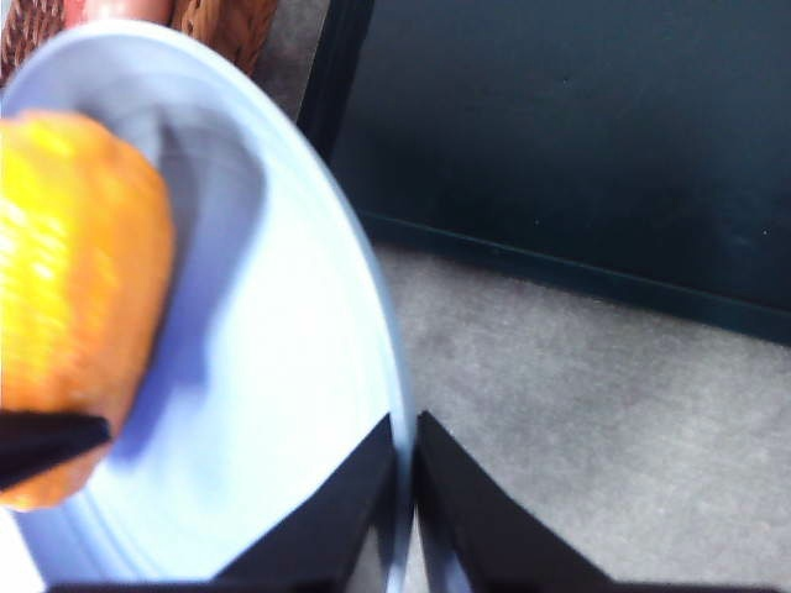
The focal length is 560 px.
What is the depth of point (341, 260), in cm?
13.1
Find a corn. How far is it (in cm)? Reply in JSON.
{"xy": [68, 284], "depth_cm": 13.1}
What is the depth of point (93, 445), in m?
0.150
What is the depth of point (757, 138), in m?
0.193
